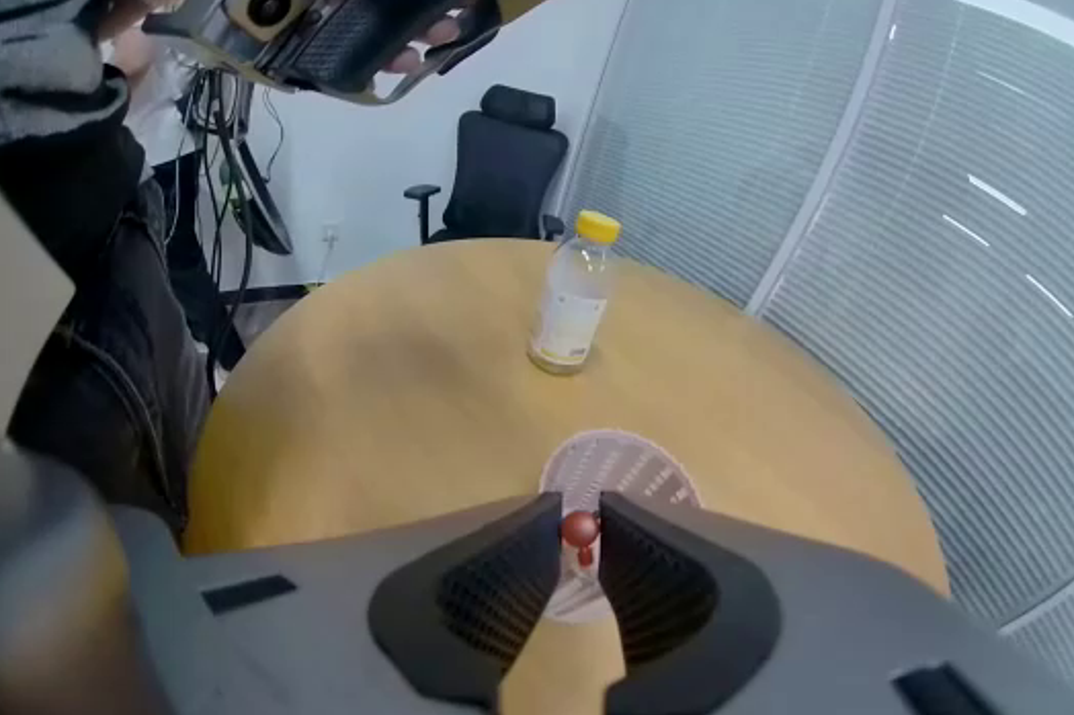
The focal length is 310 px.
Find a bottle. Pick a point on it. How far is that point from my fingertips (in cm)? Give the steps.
Where the fingertips would meet: pixel (558, 479), depth ≈ 10.7 cm
Bottle: pixel (581, 271), depth ≈ 29.1 cm
Ahead = object depth − fingertip depth = 29.1 − 10.7 = 18.4 cm
Right of the fingertips ≈ 1.1 cm
Down from the fingertips ≈ -11.3 cm
Total distance = √(ahead² + right² + down²) = √(18.4² + 1.1² + (-11.3)²) = 21.6 cm
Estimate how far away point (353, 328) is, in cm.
30.1
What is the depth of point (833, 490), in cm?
31.1
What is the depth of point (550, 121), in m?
1.271
